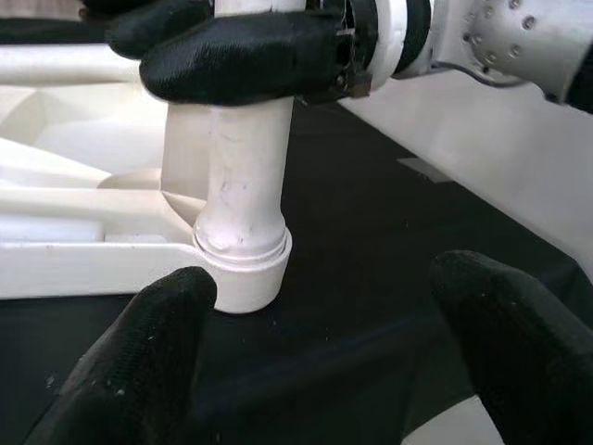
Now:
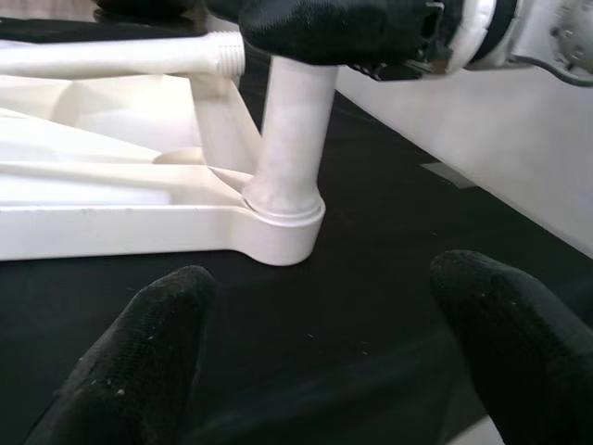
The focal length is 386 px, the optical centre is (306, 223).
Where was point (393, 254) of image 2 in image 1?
[362, 282]
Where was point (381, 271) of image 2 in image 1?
[346, 302]
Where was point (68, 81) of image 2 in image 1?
[31, 89]
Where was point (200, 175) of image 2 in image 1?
[150, 203]
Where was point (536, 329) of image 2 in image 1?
on the gripper
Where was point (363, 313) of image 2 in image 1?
[321, 352]
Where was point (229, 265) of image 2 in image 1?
hidden
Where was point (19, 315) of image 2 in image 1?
out of view
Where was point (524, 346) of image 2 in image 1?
on the gripper
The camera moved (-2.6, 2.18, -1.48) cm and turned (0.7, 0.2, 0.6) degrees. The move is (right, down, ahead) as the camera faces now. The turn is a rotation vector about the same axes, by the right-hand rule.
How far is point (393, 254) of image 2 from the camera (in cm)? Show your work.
Same point in image 1: (362, 282)
Lens distortion: small
Corrected for the turn = (362, 282) rotated by (-0.7, -0.2, -0.6) degrees = (361, 286)
Disparity in x = 361 − 393 = -32 px
Pixels from centre = 361 − 306 = 55 px
Depth = (focal length × move right − pixels from centre × move ahead) ÷ disparity = (386 × (-2.6) − 55 × (-1.48)) ÷ (-32) = (-1003.6 − (-81.4)) ÷ (-32) = -922.2 ÷ (-32) = 28.8 cm
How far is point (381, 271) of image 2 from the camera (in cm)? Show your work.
Same point in image 1: (346, 302)
Lens distortion: small
Corrected for the turn = (346, 302) rotated by (-0.7, -0.2, -0.6) degrees = (346, 306)
Disparity in x = 346 − 381 = -35 px
Pixels from centre = 346 − 306 = 40 px
Depth = (focal length × move right − pixels from centre × move ahead) ÷ disparity = (386 × (-2.6) − 40 × (-1.48)) ÷ (-35) = (-1003.6 − (-59.2)) ÷ (-35) = -944.4 ÷ (-35) = 27.0 cm
